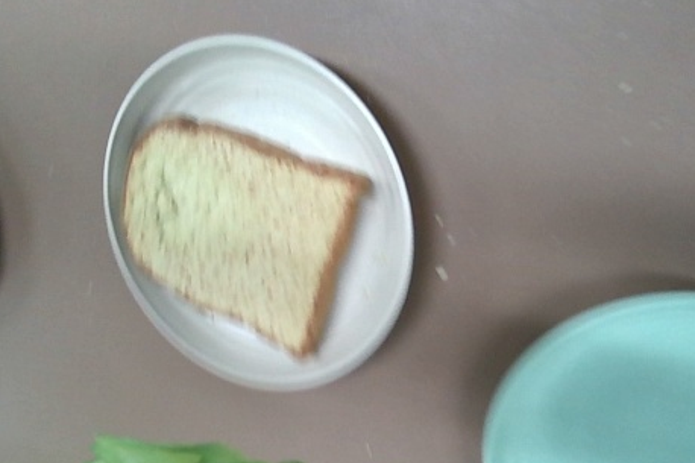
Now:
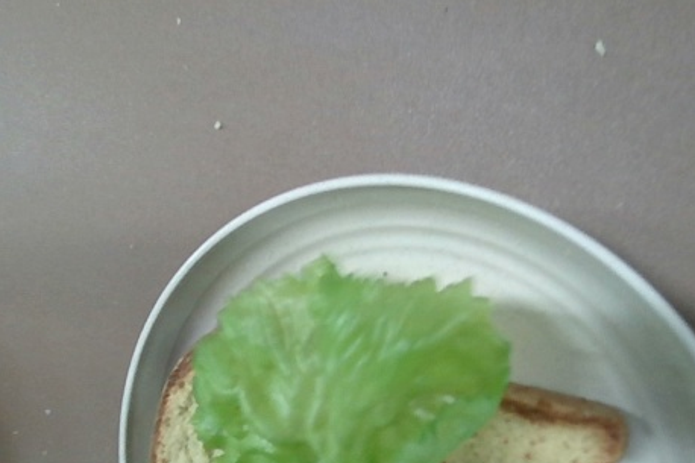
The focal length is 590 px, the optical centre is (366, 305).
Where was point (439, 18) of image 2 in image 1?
out of view
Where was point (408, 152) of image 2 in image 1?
[272, 19]
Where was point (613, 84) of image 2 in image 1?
out of view
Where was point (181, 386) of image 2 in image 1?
[139, 153]
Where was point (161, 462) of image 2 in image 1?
[129, 199]
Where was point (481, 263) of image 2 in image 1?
[303, 91]
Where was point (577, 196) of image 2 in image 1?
[358, 56]
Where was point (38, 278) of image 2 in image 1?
[39, 80]
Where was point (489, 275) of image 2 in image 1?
[307, 98]
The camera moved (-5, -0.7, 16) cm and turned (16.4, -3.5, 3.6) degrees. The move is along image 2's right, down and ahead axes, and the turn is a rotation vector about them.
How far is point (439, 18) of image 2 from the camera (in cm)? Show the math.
Same point in image 1: out of view, so can't triangulate
Estimated depth ≈ 17.7 cm
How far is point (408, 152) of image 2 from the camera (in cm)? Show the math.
Same point in image 1: (272, 19)
Lens distortion: small
Corrected for the turn = (272, 19) rotated by (-16.4, 3.5, -3.6) degrees = (304, 213)
Disparity in x = 304 - 408 = -104 px
Pixels from centre = 304 - 366 = -62 px
Depth = (focal length * move right - pixels from centre * move ahead) / disparity = (590 * (-5) - (-62) * 16) / (-104) = (-2950 - (-992)) / (-104) = -1958 / (-104) = 18.8 cm
